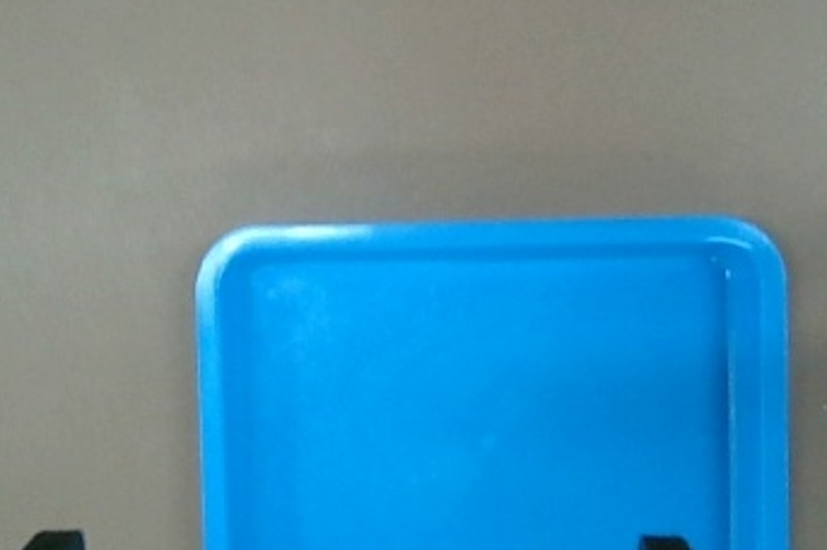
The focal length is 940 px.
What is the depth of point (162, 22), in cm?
56.6
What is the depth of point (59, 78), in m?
0.57
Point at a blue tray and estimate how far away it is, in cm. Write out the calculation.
Pixel: (452, 423)
Edge pixels: (203, 458), (786, 447)
Size in the image = √((786 − 203)² + (458 − 447)²) = 583 px
Actual size ≈ 33.1 cm
Depth = focal length × actual size ÷ size in the image = 940 × 33.1 ÷ 583 = 53.4 cm
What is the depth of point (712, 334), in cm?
54.9
